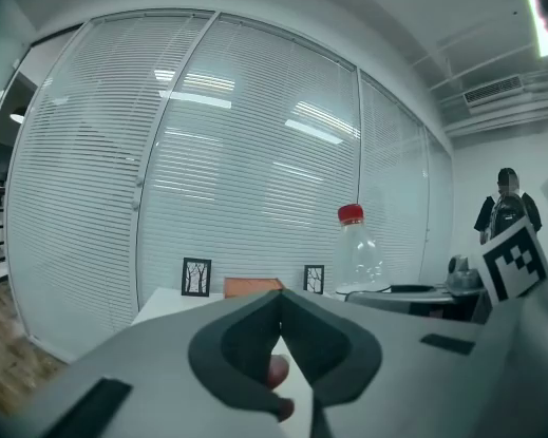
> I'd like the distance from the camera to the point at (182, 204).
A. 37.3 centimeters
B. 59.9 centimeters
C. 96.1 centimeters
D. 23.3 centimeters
B.
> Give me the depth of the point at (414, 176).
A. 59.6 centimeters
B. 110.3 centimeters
B.
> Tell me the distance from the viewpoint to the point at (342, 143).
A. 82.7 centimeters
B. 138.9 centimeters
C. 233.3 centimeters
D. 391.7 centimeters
A.
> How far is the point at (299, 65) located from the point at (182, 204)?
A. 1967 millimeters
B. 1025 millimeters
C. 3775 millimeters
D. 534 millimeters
B.
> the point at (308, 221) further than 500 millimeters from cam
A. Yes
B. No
A.
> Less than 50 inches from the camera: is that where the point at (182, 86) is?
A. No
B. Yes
B.
